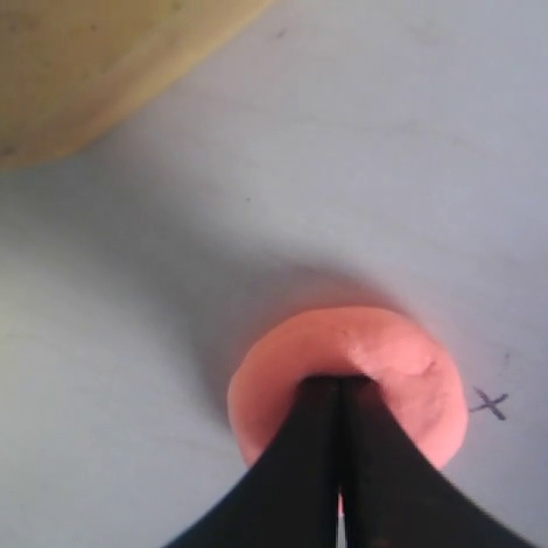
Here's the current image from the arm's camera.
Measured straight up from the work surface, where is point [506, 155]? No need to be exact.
0.00 m
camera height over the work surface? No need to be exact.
0.11 m
